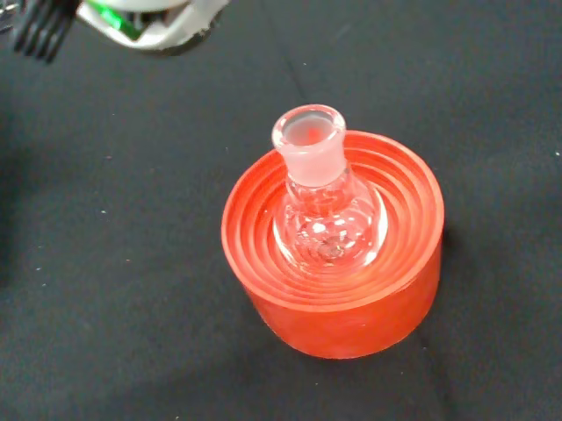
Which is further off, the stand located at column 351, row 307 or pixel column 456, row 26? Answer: Pixel column 456, row 26.
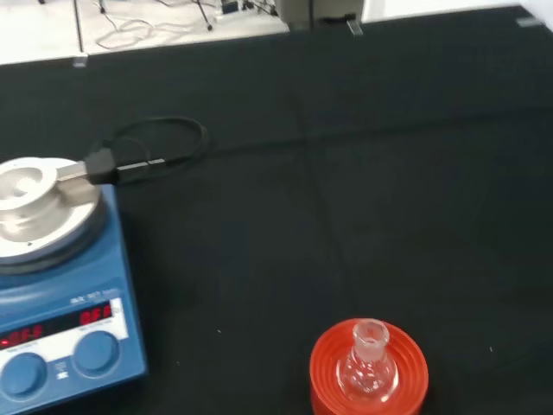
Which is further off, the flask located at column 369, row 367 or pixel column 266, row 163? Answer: Pixel column 266, row 163.
